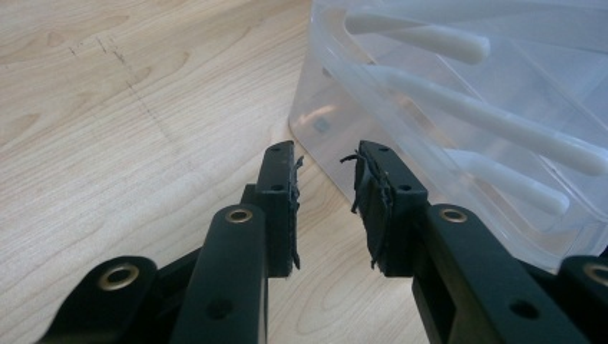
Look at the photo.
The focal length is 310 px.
Question: How far would I have to move to get from the point at [208, 59] to the point at [174, 258] in a straight line?
a) 16.6 cm
b) 26.3 cm
c) 10.4 cm
d) 6.6 cm
Answer: a

Question: What is the distance between the point at [88, 139] and the point at [38, 46], measured point to point?
a) 9.3 cm
b) 16.8 cm
Answer: a

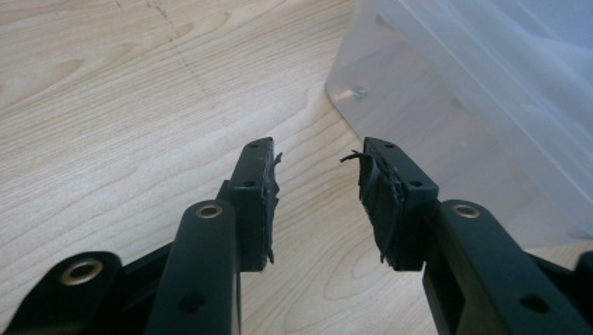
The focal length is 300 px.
Question: How far would I have to move to get from the point at [200, 119] to the point at [318, 236] in a straight line?
a) 17.7 cm
b) 11.4 cm
Answer: b

Question: What is the distance between the point at [214, 214] and the point at [200, 186], measured point to point?
a) 8.7 cm
b) 6.1 cm
c) 12.4 cm
d) 17.7 cm
Answer: c

